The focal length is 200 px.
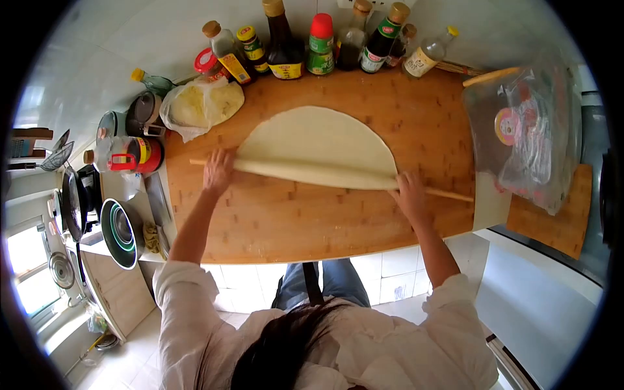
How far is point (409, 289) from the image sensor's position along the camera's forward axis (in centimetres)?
134.5

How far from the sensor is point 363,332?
0.734 ft

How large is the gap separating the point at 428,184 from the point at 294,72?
18.25 inches

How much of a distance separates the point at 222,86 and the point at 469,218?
83.2 centimetres

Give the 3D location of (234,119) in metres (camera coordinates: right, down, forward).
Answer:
(-0.205, -0.213, 0.479)

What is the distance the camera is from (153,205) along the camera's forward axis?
54.3 cm

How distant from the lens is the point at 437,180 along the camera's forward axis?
49.5cm

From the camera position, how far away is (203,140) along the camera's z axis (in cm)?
48.6

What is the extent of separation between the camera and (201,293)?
10.31 inches

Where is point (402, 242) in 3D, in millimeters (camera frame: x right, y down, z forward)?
(269, 127, 533)

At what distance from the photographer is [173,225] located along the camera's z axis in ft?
1.753

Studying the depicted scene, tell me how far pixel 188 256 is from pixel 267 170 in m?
0.263

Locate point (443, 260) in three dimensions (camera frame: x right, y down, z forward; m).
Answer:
(0.296, 0.137, 0.357)

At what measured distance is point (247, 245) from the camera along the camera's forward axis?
52.9 centimetres

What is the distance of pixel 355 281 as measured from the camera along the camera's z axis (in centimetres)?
61.5

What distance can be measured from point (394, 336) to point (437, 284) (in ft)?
0.726

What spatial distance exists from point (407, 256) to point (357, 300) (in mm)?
988
